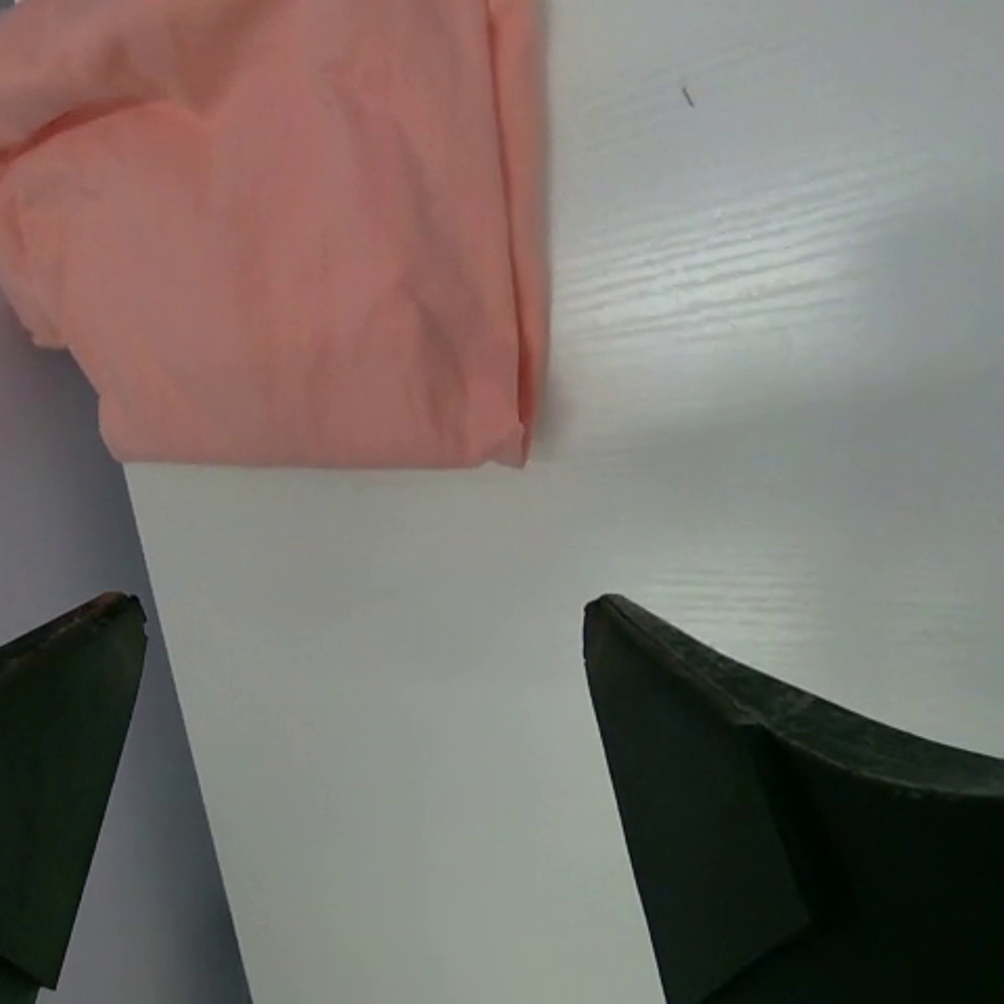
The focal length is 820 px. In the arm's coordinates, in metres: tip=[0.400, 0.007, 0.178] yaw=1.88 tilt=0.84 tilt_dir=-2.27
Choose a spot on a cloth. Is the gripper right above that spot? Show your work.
Cloth: at (268, 210)
Spot straight below the gripper: (606, 477)
Offset right in the image ~ -0.110 m
Offset up in the image ~ 0.091 m
Image right, in the arm's axes = (cos(yaw), sin(yaw)) = (cos(1.88), sin(1.88)) = (-0.304, 0.953)
Image up, in the arm's axes = (-sin(yaw), cos(yaw)) = (-0.953, -0.304)
Move = offset right * image right + offset up * image up = -0.110 * (-0.304, 0.953) + 0.091 * (-0.953, -0.304) = (-0.053, -0.132) m
Target = tip + move = (0.400, 0.007) + (-0.053, -0.132) = (0.347, -0.125) m
Distance to move = sqrt((-0.053)**2 + (-0.132)**2) = 0.142 m
Lined up (within 0.02 m)? 0.142 >= 0.02, so no
